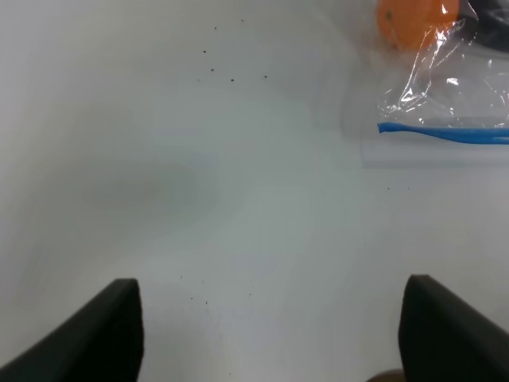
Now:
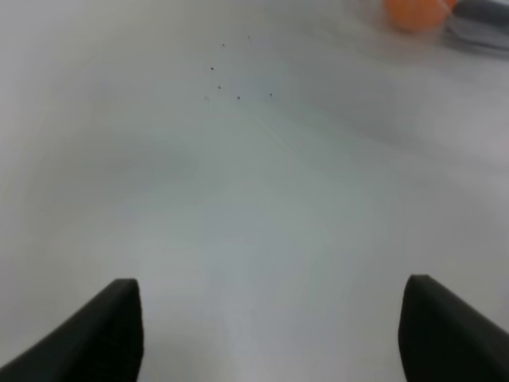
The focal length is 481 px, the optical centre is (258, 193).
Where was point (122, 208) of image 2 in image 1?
[112, 190]
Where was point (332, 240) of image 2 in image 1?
[331, 221]
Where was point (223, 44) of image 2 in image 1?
[216, 27]
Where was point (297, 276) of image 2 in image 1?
[295, 257]
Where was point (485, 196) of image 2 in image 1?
[488, 175]
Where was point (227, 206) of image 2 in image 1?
[222, 187]
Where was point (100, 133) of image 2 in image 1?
[89, 115]
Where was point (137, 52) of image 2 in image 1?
[128, 35]
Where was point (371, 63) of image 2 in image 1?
[368, 44]
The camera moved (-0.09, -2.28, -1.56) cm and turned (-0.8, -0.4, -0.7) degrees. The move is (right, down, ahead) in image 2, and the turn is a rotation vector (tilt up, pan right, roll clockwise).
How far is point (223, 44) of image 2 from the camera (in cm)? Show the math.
Same point in image 1: (216, 27)
Lens distortion: small
Corrected for the turn = (216, 27) rotated by (0.8, 0.4, 0.7) degrees = (221, 19)
Disparity in y = 19 - 44 = -25 px
Pixels from centre = 19 - 193 = -174 px
Depth = (focal length · move down - pixels from centre · move ahead) / disparity = (481 · (-2.28) - (-174) · (-1.56)) / (-25) = (-1096.68 - 271.44) / (-25) = -1368.12 / (-25) = 54.7 cm
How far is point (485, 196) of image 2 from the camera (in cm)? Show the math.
Same point in image 1: (488, 175)
Lens distortion: small
Corrected for the turn = (488, 175) rotated by (0.8, 0.4, 0.7) degrees = (493, 171)
Disparity in y = 171 - 196 = -25 px
Pixels from centre = 171 - 193 = -22 px
Depth = (focal length · move down - pixels from centre · move ahead) / disparity = (481 · (-2.28) - (-22) · (-1.56)) / (-25) = (-1096.68 - 34.32) / (-25) = -1131 / (-25) = 45.2 cm
